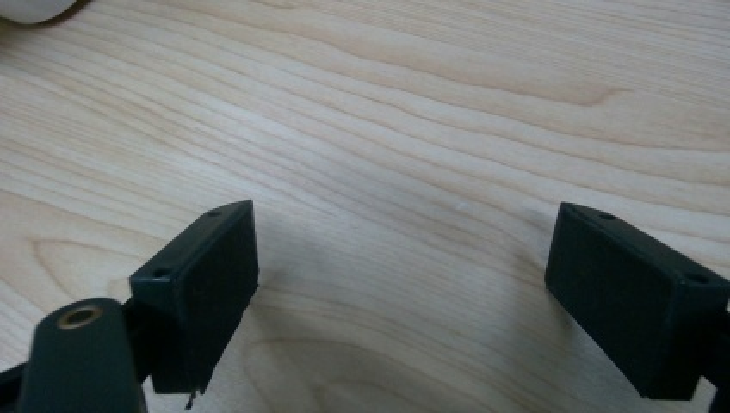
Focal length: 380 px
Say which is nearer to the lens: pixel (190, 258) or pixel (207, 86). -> Pixel (190, 258).
